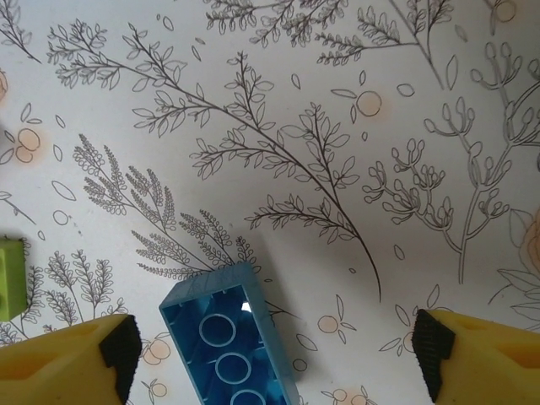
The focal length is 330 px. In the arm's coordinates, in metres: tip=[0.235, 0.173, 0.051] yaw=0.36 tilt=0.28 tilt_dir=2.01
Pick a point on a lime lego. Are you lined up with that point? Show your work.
Lime lego: at (10, 278)
Where the gripper would land: (277, 274)
Gap right in the image ~ -0.107 m
Gap up in the image ~ 0.001 m
Image right, in the arm's axes = (cos(yaw), sin(yaw)) = (cos(0.36), sin(0.36)) = (0.936, 0.352)
Image up, in the arm's axes = (-sin(yaw), cos(yaw)) = (-0.352, 0.936)
Move = gap right * image right + gap up * image up = -0.107 * (0.936, 0.352) + 0.001 * (-0.352, 0.936) = (-0.101, -0.037) m
Target = tip + move = (0.235, 0.173) + (-0.101, -0.037) = (0.134, 0.136) m
Length of the move = sqrt((-0.101)**2 + (-0.037)**2) = 0.108 m
Lined up (within 0.02 m)? 0.108 >= 0.02, so no
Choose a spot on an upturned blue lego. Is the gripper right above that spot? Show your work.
Upturned blue lego: at (228, 346)
Where the gripper would land: (277, 274)
Gap right in the image ~ -0.019 m
Gap up in the image ~ -0.021 m
Image right, in the arm's axes = (cos(yaw), sin(yaw)) = (cos(0.36), sin(0.36)) = (0.936, 0.352)
Image up, in the arm's axes = (-sin(yaw), cos(yaw)) = (-0.352, 0.936)
Move = gap right * image right + gap up * image up = -0.019 * (0.936, 0.352) + (-0.021) * (-0.352, 0.936) = (-0.010, -0.026) m
Target = tip + move = (0.235, 0.173) + (-0.010, -0.026) = (0.225, 0.147) m
Length of the move = sqrt((-0.010)**2 + (-0.026)**2) = 0.028 m
Lined up (within 0.02 m)? 0.028 >= 0.02, so no
